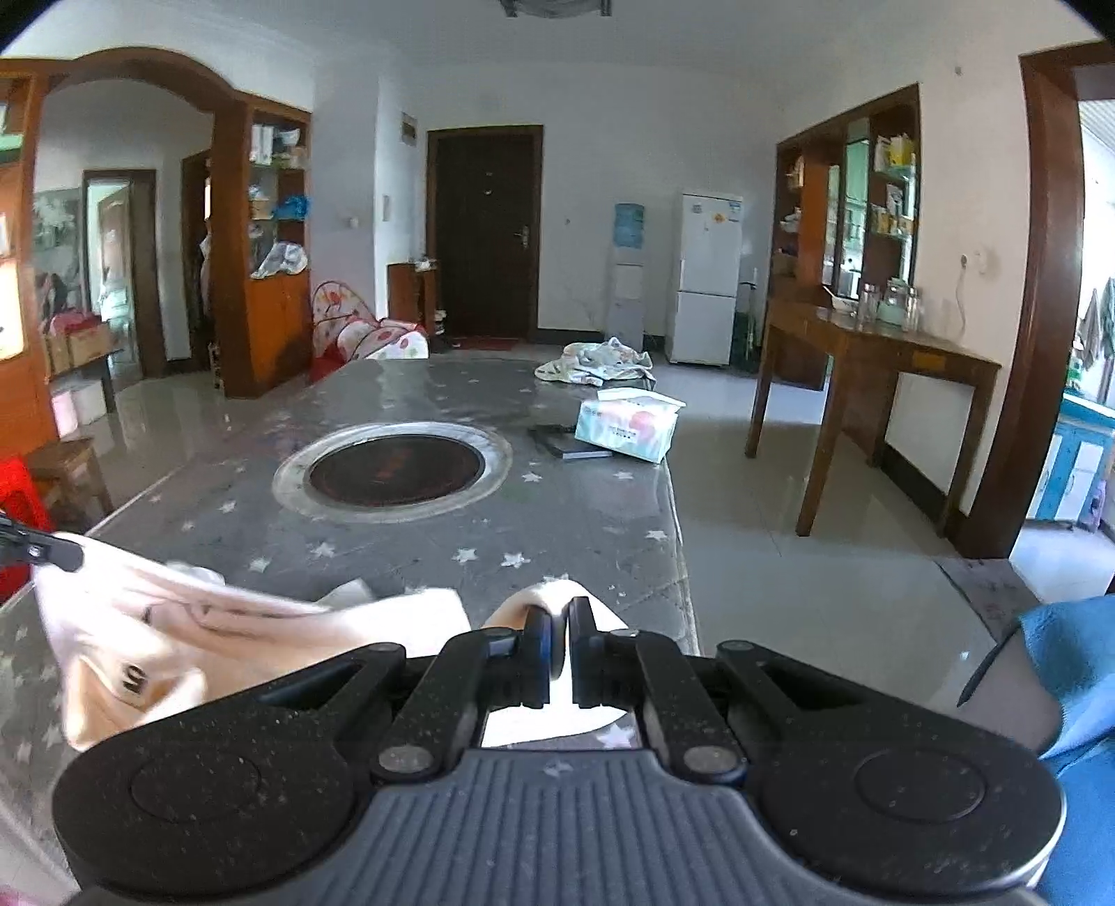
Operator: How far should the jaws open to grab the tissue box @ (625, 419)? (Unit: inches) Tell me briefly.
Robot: The physical width of the tissue box @ (625, 419) comes out to 3.4 inches.
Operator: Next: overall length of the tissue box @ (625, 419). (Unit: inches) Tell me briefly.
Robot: A ruler laid along the tissue box @ (625, 419) would read about 4.8 inches.
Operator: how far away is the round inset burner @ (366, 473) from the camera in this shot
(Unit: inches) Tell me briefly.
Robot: In camera coordinates, the round inset burner @ (366, 473) has a depth of 24.9 inches.
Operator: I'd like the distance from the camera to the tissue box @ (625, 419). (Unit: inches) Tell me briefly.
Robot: Looking through the camera, the tissue box @ (625, 419) is about 25.7 inches away.
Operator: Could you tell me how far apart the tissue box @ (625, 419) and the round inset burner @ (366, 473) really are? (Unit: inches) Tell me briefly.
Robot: Straight-line distance, the tissue box @ (625, 419) to the round inset burner @ (366, 473): 13.3 inches.
